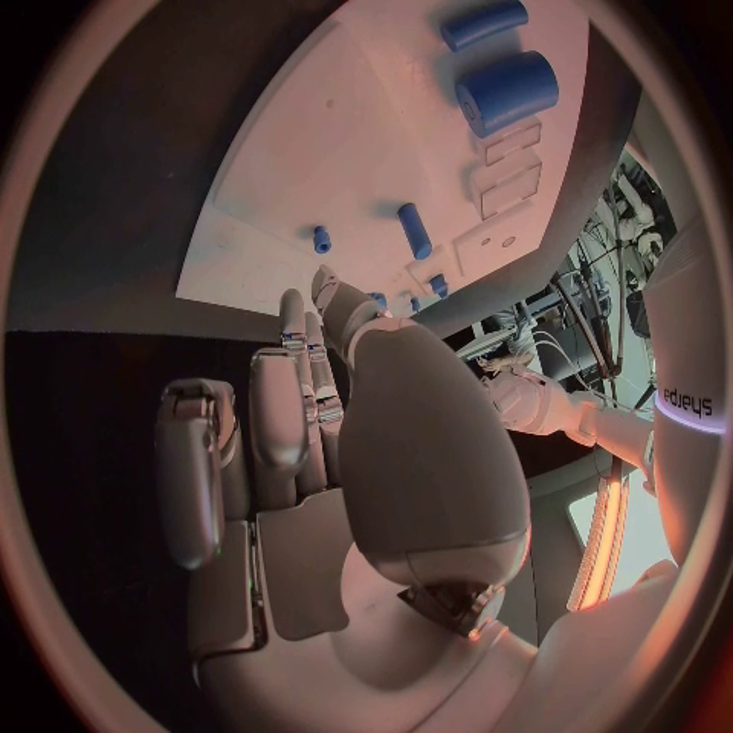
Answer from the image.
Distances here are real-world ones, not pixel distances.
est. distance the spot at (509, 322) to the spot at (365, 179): 165.9 cm
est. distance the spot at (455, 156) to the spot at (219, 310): 27.5 cm
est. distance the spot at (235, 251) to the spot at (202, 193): 5.5 cm
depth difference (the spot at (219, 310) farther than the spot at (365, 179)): 8.0 cm
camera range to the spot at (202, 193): 9.5 cm
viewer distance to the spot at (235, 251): 14.8 cm
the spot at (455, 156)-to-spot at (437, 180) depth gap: 2.1 cm
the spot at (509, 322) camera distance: 132.4 cm
